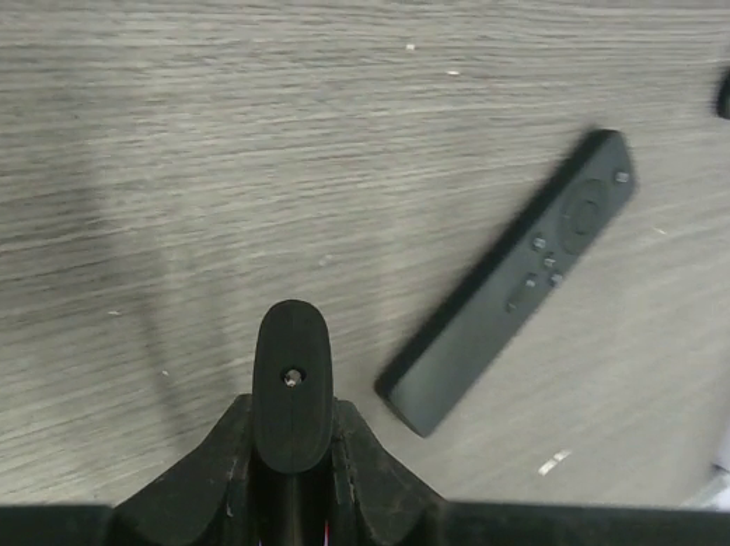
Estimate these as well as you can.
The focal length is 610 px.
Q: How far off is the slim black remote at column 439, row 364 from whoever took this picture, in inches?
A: roughly 9.7 in
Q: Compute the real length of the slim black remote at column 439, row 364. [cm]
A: roughly 15.1 cm
